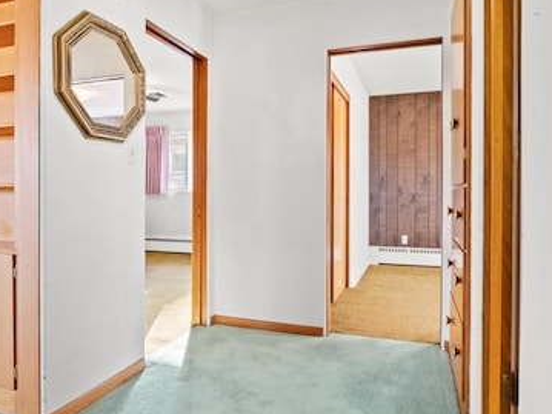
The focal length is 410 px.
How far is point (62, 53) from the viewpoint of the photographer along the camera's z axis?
72.7 inches

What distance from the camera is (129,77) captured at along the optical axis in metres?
2.28

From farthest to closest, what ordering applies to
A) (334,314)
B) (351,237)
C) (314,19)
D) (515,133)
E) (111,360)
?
(351,237), (334,314), (314,19), (111,360), (515,133)

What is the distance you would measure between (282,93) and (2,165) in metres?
1.86

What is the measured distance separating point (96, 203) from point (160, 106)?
500 cm

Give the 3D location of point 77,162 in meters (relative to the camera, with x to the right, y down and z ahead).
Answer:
(-0.94, -0.21, 1.96)

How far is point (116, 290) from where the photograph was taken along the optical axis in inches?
87.0

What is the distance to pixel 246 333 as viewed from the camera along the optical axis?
3035 millimetres

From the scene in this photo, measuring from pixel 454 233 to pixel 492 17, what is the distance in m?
1.12

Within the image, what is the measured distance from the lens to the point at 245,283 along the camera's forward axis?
319cm

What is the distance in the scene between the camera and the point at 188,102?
6393 millimetres

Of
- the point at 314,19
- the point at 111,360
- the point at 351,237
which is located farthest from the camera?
the point at 351,237

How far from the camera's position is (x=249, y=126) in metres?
3.15

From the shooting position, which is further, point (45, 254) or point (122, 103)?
point (122, 103)

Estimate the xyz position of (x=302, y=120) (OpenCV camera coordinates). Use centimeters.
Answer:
(19, -63, 303)

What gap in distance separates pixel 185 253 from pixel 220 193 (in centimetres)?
390

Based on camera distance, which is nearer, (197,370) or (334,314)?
(197,370)

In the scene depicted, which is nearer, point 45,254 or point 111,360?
point 45,254

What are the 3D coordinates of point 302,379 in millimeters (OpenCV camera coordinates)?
(145, 956, 2287)

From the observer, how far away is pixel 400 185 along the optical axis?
19.3ft

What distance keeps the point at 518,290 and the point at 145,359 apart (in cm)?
208

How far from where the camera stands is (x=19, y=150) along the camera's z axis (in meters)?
1.80

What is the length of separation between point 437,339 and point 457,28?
205 centimetres
